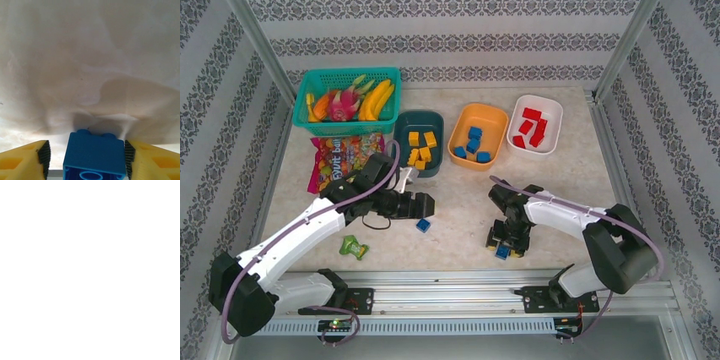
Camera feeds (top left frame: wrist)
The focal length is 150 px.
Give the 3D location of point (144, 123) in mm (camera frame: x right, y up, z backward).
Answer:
(30, -19, -82)

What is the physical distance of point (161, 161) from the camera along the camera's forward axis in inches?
2.78

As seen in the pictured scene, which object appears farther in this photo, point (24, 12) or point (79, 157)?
point (79, 157)

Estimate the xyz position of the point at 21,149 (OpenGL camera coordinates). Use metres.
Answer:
(-0.035, -0.031, -0.075)

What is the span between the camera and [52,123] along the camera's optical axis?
9.0cm

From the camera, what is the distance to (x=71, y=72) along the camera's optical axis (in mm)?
66

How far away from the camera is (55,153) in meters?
0.12

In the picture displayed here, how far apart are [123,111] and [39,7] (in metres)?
0.06

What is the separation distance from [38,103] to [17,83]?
0.050 feet

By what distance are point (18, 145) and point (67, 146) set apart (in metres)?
0.06

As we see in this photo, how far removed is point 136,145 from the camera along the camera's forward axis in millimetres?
81

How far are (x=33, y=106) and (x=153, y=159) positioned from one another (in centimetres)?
6.7

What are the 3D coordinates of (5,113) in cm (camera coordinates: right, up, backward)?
(-5.2, -1.4, -8.9)

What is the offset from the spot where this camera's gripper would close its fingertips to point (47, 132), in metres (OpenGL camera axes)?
(-0.027, 0.008, -0.004)

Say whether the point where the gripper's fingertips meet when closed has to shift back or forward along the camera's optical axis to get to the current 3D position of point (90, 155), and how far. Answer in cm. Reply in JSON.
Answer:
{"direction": "back", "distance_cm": 1.8}

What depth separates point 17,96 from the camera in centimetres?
7.8

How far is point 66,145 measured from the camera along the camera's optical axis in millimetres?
105

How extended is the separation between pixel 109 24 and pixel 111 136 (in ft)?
0.20

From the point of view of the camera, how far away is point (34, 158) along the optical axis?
6.8 centimetres

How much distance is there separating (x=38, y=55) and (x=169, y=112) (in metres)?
0.07

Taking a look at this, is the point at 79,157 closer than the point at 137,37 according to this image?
No

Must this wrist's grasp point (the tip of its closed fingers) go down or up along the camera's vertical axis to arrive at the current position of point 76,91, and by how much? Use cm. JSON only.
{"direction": "up", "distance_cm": 3.5}

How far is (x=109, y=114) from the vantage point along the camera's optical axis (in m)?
0.08

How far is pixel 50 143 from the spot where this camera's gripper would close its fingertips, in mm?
31

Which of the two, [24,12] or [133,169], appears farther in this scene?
[133,169]
